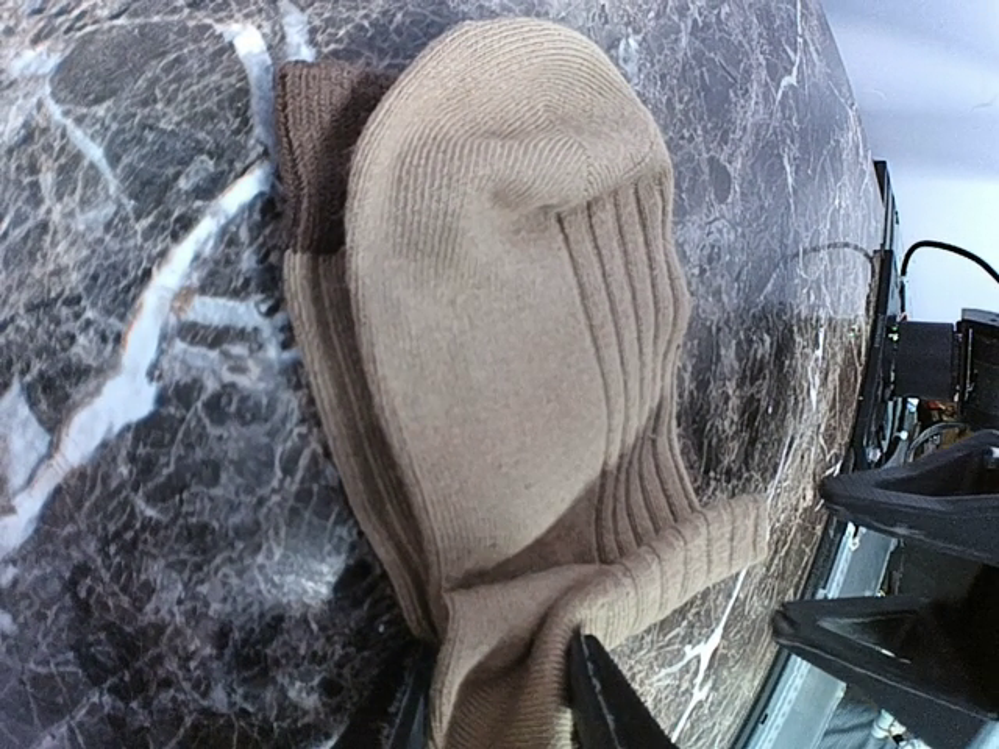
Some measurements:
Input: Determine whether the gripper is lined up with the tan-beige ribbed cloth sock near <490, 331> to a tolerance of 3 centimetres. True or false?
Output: False.
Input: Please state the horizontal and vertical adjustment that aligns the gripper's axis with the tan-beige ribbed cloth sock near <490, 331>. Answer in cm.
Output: Left by 0.2 centimetres, up by 5.8 centimetres.
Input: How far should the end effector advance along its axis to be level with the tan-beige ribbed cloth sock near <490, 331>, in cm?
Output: Approx. 2.1 centimetres.
